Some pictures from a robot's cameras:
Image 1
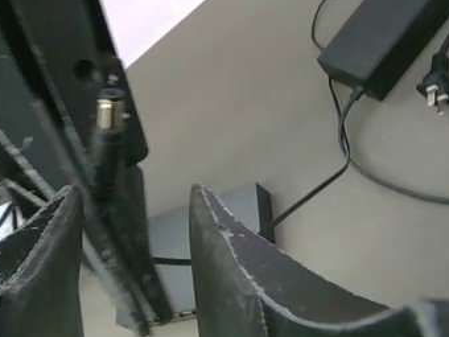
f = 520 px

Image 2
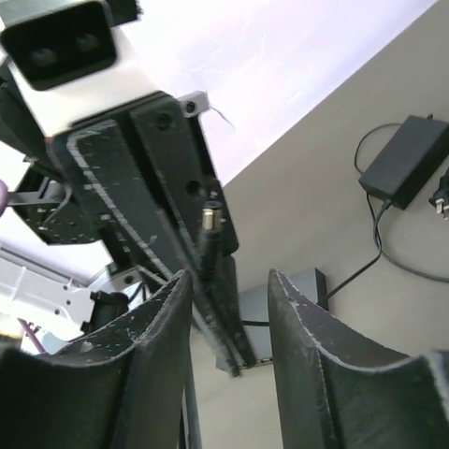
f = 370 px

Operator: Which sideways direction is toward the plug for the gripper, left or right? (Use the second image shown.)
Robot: Right
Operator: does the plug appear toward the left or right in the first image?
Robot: Right
